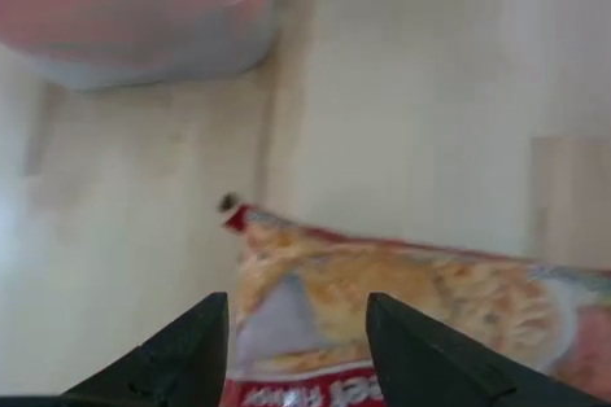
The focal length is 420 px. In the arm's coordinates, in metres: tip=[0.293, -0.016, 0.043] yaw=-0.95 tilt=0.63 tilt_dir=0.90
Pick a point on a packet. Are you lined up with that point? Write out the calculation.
Packet: pixel (570, 319)
Spot straight below the gripper: (307, 316)
Offset right in the image ≈ 0.078 m
Offset up in the image ≈ -0.002 m
Image right, in the arm's axes = (cos(yaw), sin(yaw)) = (cos(-0.95), sin(-0.95)) = (0.582, -0.813)
Image up, in the arm's axes = (-sin(yaw), cos(yaw)) = (0.813, 0.582)
Move = offset right · image right + offset up · image up = 0.078 · (0.582, -0.813) + (-0.002) · (0.813, 0.582) = (0.044, -0.065) m
Goal = tip + move = (0.293, -0.016) + (0.044, -0.065) = (0.337, -0.081) m
Length of the move = √(0.044² + (-0.065)²) = 0.078 m
Lined up (within 0.02 m)? 0.078 ≥ 0.02, so no
